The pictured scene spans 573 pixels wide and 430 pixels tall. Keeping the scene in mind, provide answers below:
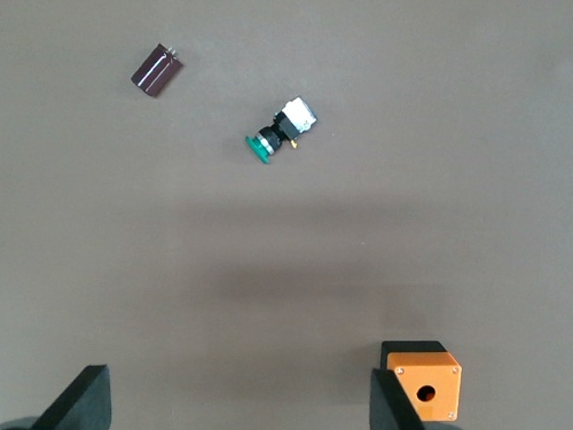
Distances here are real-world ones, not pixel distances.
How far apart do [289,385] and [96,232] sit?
311mm

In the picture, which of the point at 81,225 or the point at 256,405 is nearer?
the point at 81,225

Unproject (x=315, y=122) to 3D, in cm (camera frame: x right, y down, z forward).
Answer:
(3.3, -10.5, 50.2)

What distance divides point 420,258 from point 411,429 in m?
0.452

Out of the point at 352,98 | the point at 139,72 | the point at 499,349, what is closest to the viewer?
the point at 139,72

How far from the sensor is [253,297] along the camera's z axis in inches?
21.62

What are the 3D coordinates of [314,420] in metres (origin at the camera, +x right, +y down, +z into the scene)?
(0.037, 0.271, 0.584)

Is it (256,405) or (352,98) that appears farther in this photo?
(256,405)

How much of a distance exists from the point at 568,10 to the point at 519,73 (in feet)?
0.272

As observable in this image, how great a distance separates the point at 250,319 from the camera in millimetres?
555

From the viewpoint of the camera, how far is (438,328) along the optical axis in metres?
0.566

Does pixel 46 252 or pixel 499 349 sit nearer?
pixel 46 252

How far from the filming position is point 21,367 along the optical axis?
55.5cm

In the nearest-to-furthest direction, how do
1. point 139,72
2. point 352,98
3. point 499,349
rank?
point 139,72, point 352,98, point 499,349

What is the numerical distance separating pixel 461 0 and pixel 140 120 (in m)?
0.383

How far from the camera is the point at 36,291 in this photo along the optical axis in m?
0.538

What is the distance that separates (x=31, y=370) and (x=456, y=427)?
557mm

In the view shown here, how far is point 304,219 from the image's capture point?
53.3 cm

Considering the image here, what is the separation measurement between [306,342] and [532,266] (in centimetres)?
29.6

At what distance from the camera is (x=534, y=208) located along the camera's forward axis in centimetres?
54.0

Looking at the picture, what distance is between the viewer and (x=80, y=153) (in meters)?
0.508

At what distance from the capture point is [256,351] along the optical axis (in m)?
0.563

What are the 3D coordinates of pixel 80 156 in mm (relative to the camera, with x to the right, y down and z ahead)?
(-240, -68, 509)
